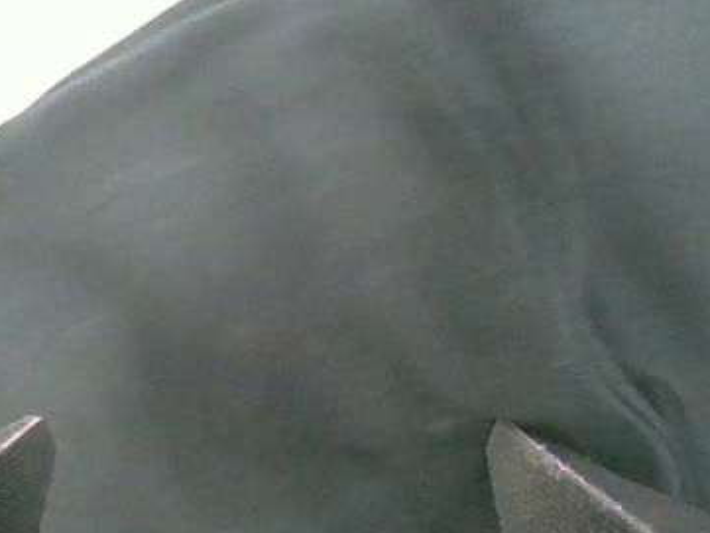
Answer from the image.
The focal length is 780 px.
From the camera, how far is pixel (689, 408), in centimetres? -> 15
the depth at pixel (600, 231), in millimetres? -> 148
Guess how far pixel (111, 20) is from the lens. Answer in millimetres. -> 188
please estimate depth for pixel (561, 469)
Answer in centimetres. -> 12
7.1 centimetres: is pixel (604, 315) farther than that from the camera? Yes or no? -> Yes
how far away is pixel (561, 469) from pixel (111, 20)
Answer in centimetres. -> 15
